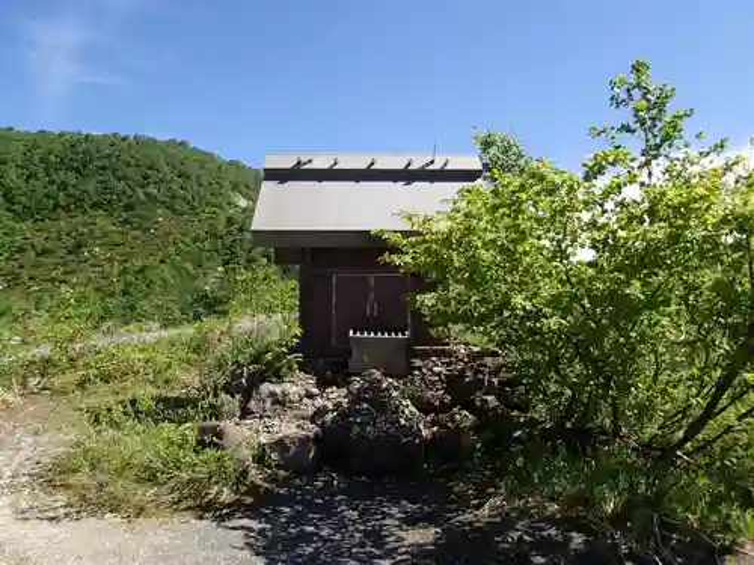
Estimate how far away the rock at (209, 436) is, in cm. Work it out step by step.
Opposite edges: (209, 422), (209, 446)
True size ~ 24.5 cm
Apparent size = 446 - 422 = 24 px
Focal length ~ 700 px
Depth = focal length * true size / apparent size = 700 * 24.5 / 24 = 714.6 cm
